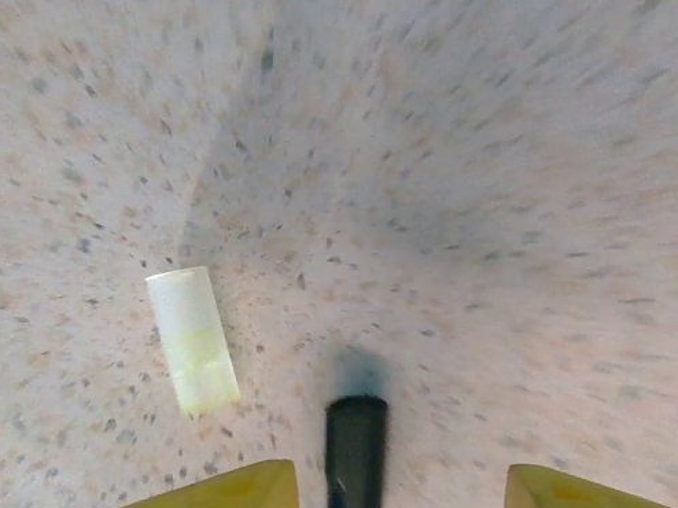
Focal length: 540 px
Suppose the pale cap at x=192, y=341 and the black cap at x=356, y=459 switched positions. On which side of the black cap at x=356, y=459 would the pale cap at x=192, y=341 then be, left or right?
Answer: right
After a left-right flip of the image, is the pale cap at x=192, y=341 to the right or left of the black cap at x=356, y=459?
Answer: right
